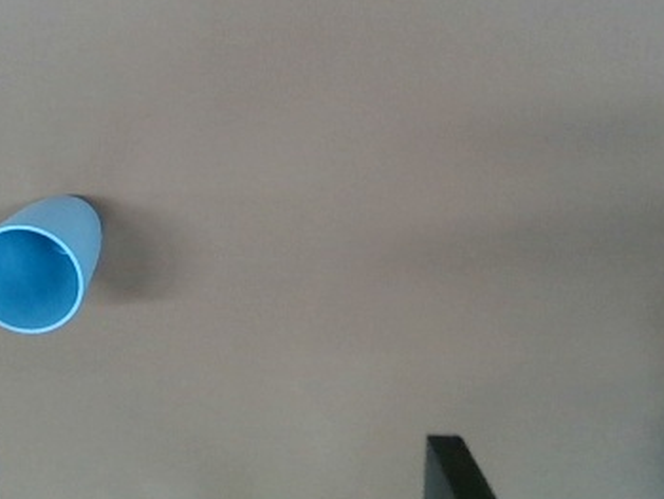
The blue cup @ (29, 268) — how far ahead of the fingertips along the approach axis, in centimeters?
38.6 cm
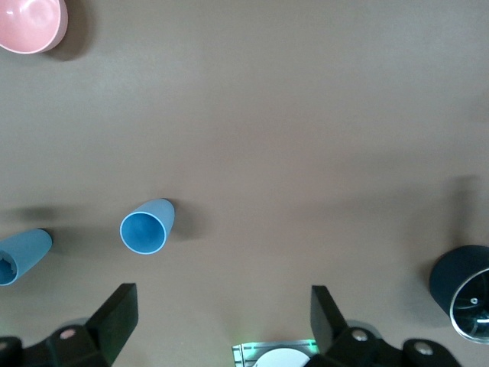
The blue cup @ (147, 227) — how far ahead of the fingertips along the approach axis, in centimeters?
39.1 cm
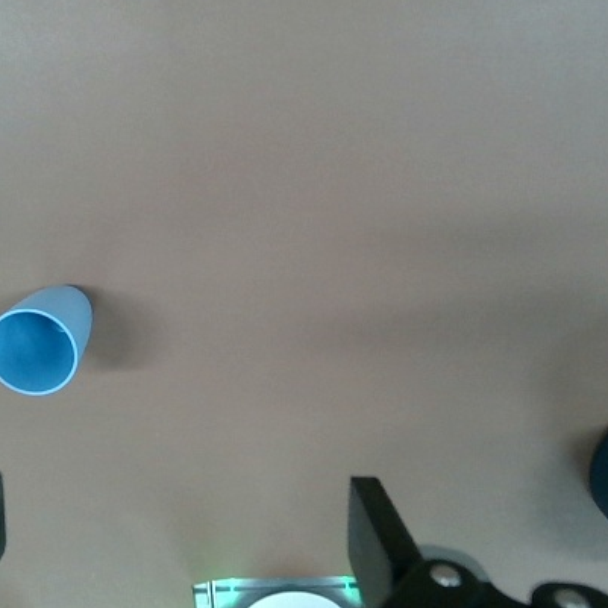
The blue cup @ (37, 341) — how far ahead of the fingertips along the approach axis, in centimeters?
38.7 cm
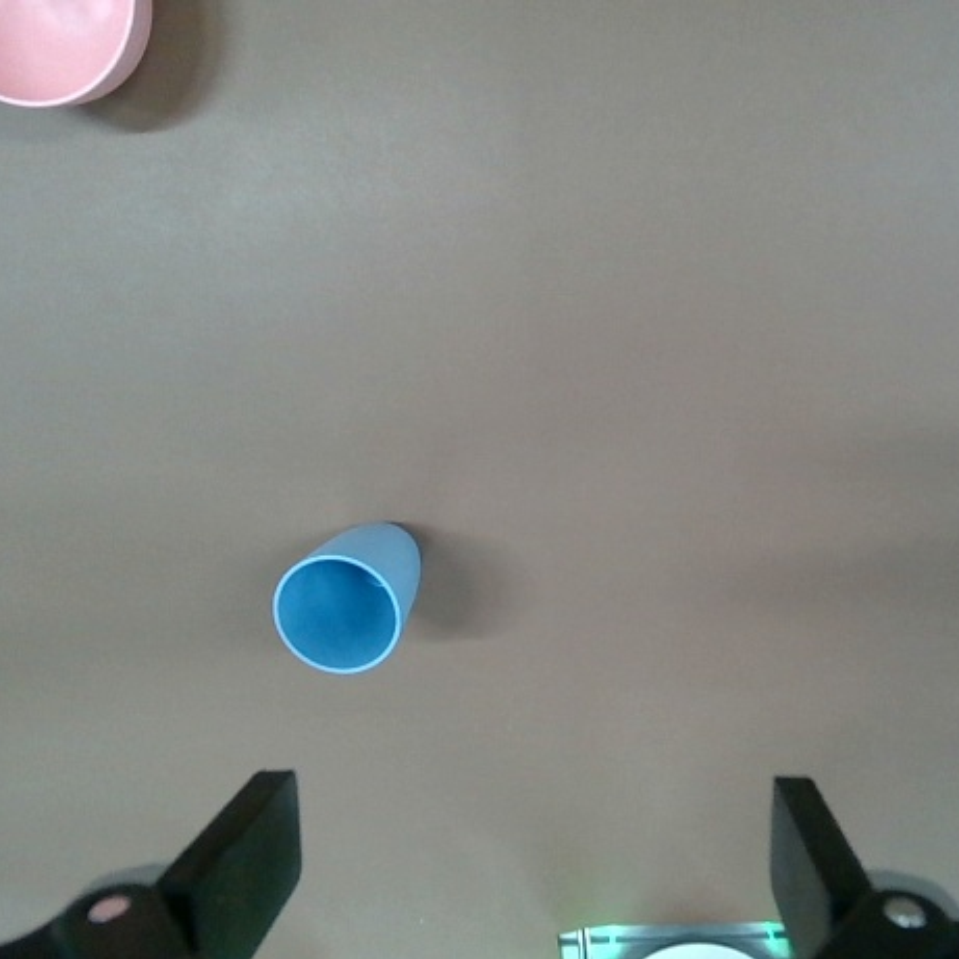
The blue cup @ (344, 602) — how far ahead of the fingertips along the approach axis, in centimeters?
38.6 cm
